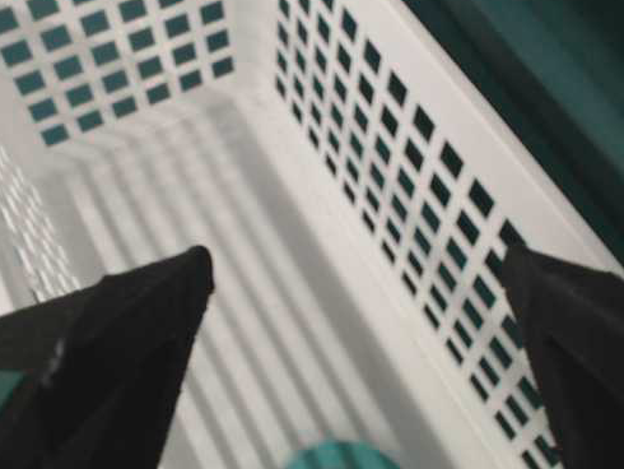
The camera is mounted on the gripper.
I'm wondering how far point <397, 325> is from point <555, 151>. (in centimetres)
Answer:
11.3 cm.
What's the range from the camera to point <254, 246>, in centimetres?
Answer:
34.7 cm.
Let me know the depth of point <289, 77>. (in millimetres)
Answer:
348 mm.
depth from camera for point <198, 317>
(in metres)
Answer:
0.145 m.
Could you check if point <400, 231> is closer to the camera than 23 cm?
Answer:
No.
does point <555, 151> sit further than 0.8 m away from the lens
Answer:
No.
